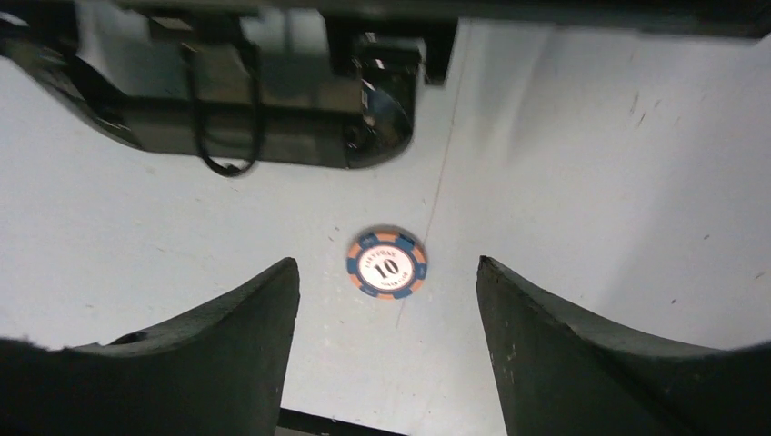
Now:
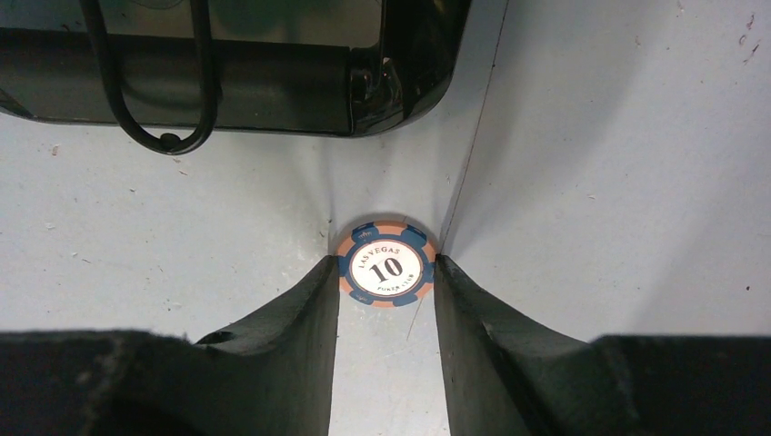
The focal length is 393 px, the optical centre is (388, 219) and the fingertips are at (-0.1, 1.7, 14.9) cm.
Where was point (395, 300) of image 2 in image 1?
[394, 293]
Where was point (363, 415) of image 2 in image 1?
[362, 393]
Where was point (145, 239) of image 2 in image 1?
[204, 236]
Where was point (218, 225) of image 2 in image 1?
[258, 228]
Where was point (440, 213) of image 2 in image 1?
[422, 227]
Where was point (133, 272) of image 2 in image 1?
[192, 259]
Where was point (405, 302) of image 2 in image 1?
[402, 295]
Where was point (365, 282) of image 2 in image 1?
[370, 278]
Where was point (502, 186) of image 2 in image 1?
[465, 209]
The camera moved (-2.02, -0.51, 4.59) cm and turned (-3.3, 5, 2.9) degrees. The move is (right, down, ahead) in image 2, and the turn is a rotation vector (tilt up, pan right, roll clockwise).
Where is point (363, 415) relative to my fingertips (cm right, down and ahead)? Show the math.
Match in image 1: (362, 393)
Lens distortion: small
Corrected for the turn = (362, 393) rotated by (3.3, -5, -2.9) degrees = (336, 370)
Disparity in y = 370 − 415 = -45 px
Pixels from centre = 370 − 219 = 151 px
Depth = (focal length × move down − pixels from centre × move ahead) ÷ disparity = (393 × (-0.51) − 151 × 4.59) ÷ (-45) = (-200.43 − 693.09) ÷ (-45) = -893.52 ÷ (-45) = 19.9 cm
Right of the camera = (x − centre x) × depth ÷ focal length = (363 − 388) × 19.9 ÷ 393 = -1.3 cm
Down from the camera = (y − centre y) × depth ÷ focal length = (415 − 219) × 19.9 ÷ 393 = 9.9 cm
Offset = (right, down, depth) − fingertips = (-1.3, 9.9, 19.9) − (-0.1, 1.7, 14.9) = (-1.2, 8.2, 5.0) cm
Would closing now pinch that exact spot? no
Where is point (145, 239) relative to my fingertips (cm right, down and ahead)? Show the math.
Match in image 1: (204, 236)
Lens distortion: small, but the parallax is too slight for a reliable depth
Estimated depth ≈ 14.7 cm
Right of the camera = (x − centre x) × depth ÷ focal length = (145 − 388) × 14.7 ÷ 393 = -9.1 cm
Down from the camera = (y − centre y) × depth ÷ focal length = (239 − 219) × 14.7 ÷ 393 = 0.7 cm
Offset = (right, down, depth) − fingertips = (-9.1, 0.7, 14.7) − (-0.1, 1.7, 14.9) = (-9.0, -1.0, -0.2) cm
Would closing now pinch that exact spot? no
